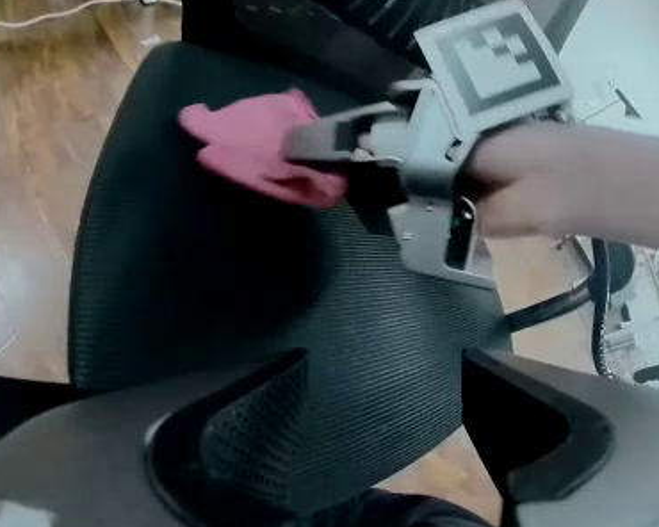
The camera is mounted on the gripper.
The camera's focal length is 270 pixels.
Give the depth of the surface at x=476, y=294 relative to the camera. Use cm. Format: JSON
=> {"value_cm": 32.4}
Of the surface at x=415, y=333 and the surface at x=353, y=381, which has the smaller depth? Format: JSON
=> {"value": "surface at x=353, y=381"}
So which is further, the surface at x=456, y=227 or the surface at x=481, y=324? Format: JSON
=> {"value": "surface at x=481, y=324"}
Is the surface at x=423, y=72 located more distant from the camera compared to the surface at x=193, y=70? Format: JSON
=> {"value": true}
